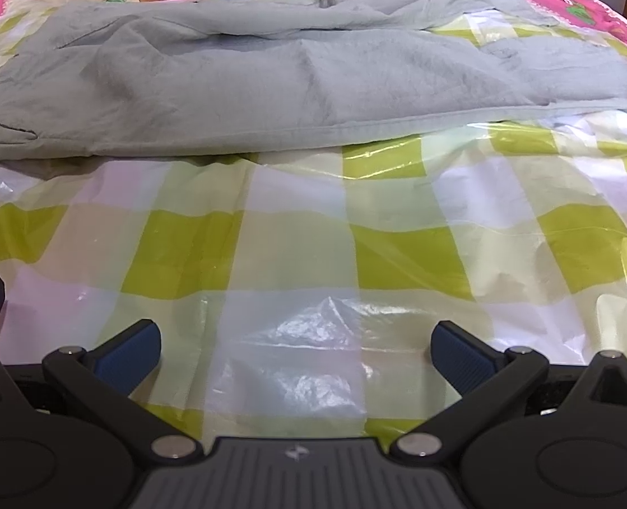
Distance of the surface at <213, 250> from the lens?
Looks like 0.196 m.
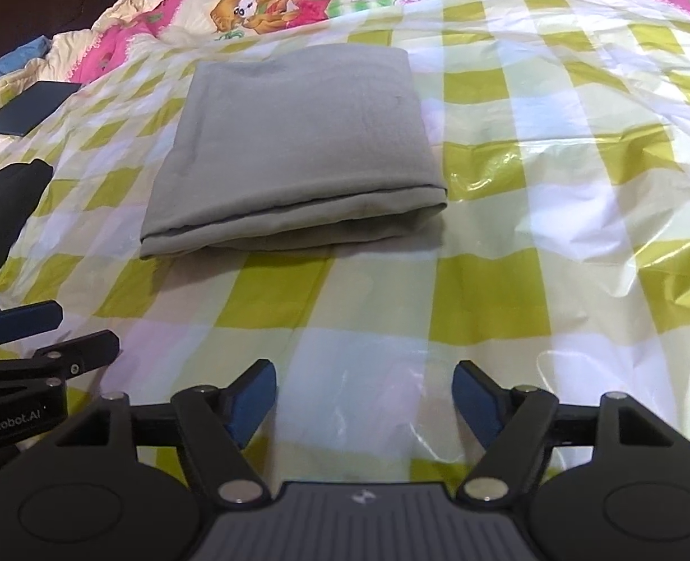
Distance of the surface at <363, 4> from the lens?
Looks like 0.516 m.
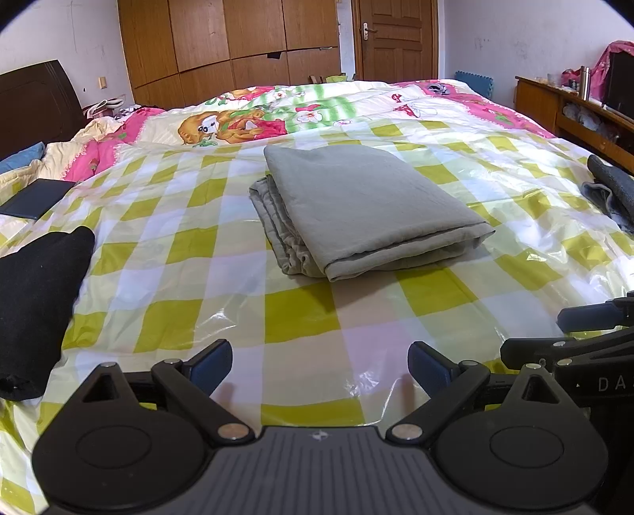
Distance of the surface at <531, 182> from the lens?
Looks like 0.360 m.
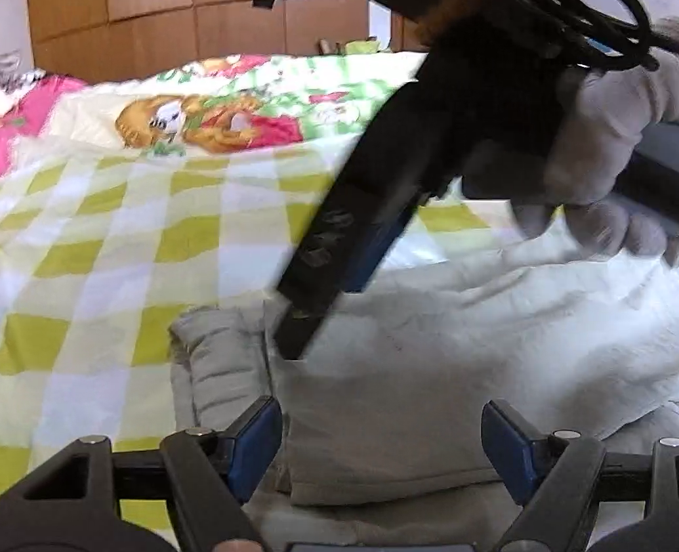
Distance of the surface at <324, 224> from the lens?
Looks like 0.160 m.
